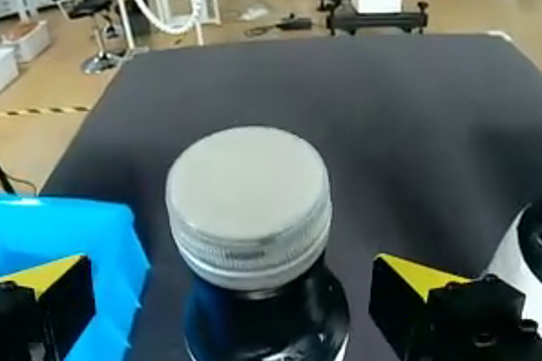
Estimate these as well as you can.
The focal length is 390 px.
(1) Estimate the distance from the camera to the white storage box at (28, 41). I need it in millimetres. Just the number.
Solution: 2702
